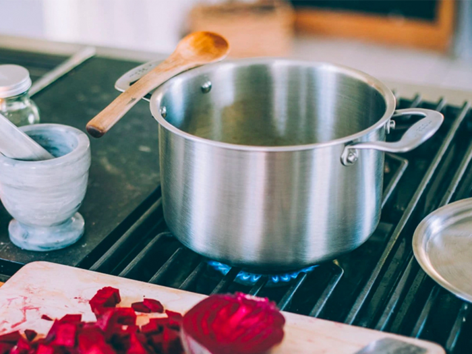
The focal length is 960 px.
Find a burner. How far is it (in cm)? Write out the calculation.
Location: (254, 278)
Edge pixels: (208, 263), (312, 270)
Size in pixels = sqrt((312 - 208)^2 + (270 - 263)^2) = 104 px
Real size: about 10.5 cm
Depth = focal length * real size / size in pixels = 960 * 10.5 / 104 = 96.9 cm
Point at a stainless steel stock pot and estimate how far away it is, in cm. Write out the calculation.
Location: (276, 158)
Edge pixels: (160, 166), (438, 126)
Size in pixels = sqrt((438 - 160)^2 + (166 - 126)^2) = 281 px
Real size: about 26.9 cm
Depth = focal length * real size / size in pixels = 960 * 26.9 / 281 = 91.9 cm
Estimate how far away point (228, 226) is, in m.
0.904
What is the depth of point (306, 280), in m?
0.975
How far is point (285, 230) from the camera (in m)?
0.896
